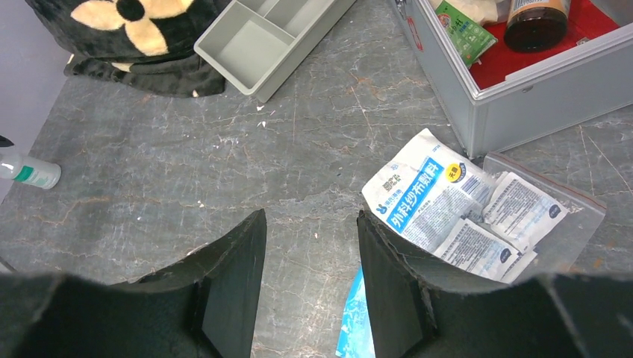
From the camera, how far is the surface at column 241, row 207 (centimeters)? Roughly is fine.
The depth is 38 centimeters.
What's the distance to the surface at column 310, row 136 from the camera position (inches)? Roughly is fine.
Estimated at 15 inches.
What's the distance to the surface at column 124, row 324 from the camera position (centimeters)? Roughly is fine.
About 4 centimeters.
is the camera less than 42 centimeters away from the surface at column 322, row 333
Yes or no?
Yes
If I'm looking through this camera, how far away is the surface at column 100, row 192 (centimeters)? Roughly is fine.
49 centimeters.
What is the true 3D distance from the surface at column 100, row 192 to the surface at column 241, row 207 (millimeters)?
Close to 271 millimeters.
